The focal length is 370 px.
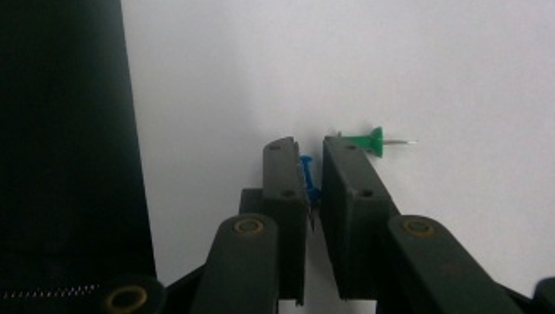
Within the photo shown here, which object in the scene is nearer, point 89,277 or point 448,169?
point 448,169

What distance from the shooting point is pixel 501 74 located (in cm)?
11.4

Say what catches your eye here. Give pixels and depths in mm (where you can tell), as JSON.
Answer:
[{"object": "dark zipped sleeve", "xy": [16, 161], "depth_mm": 134}, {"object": "small blue push pin", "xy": [306, 176]}, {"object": "green push pin", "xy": [371, 142], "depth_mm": 112}]

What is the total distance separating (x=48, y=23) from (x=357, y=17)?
0.12m

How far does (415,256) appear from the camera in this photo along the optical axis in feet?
0.20

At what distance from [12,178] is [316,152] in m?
0.11

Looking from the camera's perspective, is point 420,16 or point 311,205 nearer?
point 311,205

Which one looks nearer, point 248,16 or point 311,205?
point 311,205

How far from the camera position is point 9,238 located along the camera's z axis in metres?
0.13

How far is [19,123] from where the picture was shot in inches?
5.40

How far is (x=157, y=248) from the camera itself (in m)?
0.12

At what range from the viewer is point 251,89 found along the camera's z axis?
0.12m

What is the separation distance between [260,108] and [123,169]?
0.06 m

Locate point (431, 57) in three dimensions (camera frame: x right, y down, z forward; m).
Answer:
(0.048, -0.032, 0.117)

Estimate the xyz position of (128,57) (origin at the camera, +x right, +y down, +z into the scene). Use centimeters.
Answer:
(-5.0, -3.4, 12.5)

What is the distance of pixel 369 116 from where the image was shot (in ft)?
0.38

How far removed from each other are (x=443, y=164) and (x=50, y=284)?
13.7 cm

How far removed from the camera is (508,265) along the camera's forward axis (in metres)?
0.11
